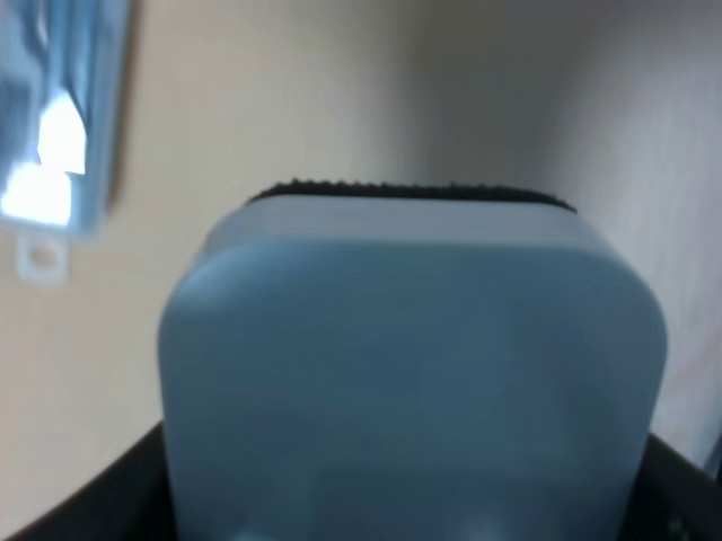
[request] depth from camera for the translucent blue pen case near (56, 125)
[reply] 19 centimeters
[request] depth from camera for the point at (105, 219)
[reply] 19 centimeters
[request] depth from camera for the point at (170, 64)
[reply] 18 centimeters
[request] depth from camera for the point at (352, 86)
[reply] 18 centimeters
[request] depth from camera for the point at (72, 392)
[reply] 21 centimeters
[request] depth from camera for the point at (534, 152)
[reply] 19 centimeters
